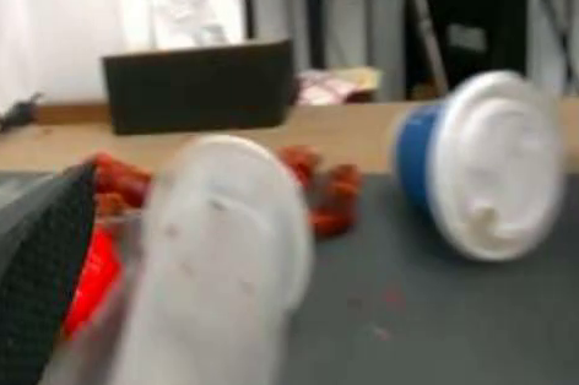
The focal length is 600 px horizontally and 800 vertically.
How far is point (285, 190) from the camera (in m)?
0.31
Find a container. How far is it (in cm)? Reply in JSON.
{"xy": [228, 238], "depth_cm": 26.6}
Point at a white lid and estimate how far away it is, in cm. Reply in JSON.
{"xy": [494, 158], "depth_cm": 36.9}
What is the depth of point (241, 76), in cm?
72.2
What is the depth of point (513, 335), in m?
0.32
